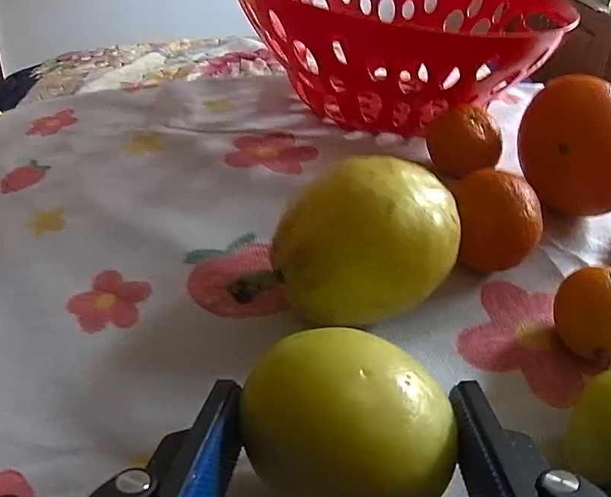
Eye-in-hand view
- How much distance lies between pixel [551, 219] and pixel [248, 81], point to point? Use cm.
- ~25.7 centimetres
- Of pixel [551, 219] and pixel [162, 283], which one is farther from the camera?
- pixel [551, 219]
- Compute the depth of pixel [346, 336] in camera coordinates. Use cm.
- ~11.2 centimetres
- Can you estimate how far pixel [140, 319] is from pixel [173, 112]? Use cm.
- ~19.3 centimetres
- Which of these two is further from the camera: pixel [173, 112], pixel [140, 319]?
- pixel [173, 112]
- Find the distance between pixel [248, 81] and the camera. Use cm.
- ~36.5 centimetres
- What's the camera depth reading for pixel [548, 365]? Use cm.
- ~16.1 centimetres
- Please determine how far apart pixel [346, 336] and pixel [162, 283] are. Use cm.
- ~10.5 centimetres
